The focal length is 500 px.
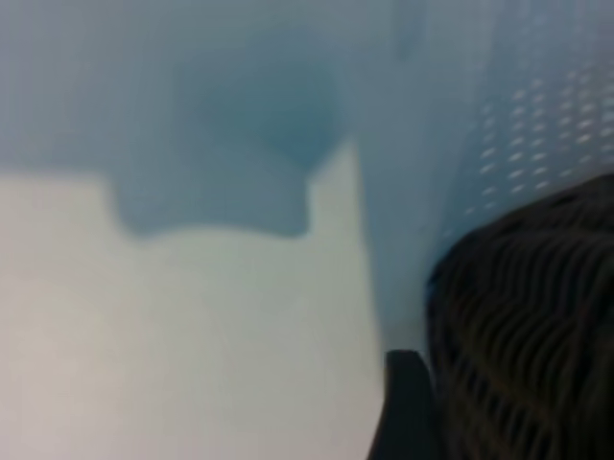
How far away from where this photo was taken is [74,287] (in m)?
0.133

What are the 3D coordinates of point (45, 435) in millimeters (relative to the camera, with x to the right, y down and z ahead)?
(-77, 63, 144)

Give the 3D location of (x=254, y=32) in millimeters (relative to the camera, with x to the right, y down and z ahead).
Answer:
(-15, -47, 125)

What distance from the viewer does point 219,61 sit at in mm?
124

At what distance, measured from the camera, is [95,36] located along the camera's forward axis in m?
0.114

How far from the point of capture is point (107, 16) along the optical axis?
0.114 meters

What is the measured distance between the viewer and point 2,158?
0.383ft

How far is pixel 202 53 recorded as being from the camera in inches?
4.81

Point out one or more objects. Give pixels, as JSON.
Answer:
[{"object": "basket wall", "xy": [528, 335]}]

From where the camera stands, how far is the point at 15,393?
137 millimetres

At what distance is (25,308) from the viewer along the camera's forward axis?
0.129 metres
